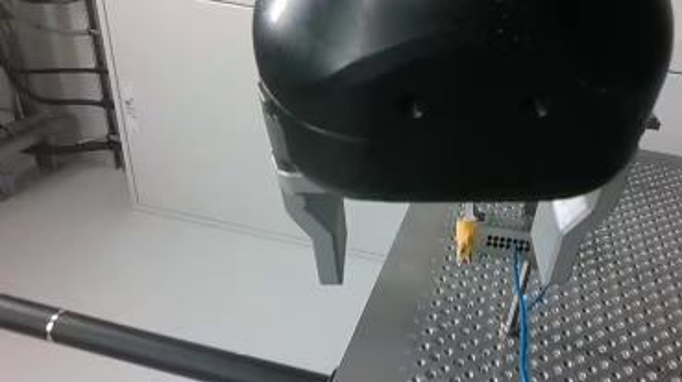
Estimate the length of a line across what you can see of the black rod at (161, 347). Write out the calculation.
Actual size ≈ 2.7 cm
Endpoints: (156, 368), (164, 336)
Apparent size = √((164 − 156)² + (368 − 336)²) = 33 px
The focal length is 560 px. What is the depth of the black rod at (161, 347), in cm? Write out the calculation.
Depth = focal length × actual size / apparent size = 560 × 2.7 / 33 = 45.8 cm
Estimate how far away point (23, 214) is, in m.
1.745
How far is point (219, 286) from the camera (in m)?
1.558
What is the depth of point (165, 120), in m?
1.624
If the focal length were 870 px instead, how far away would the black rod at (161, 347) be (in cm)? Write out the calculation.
Depth = focal length × actual size / apparent size = 870 × 2.7 / 33 = 71.2 cm
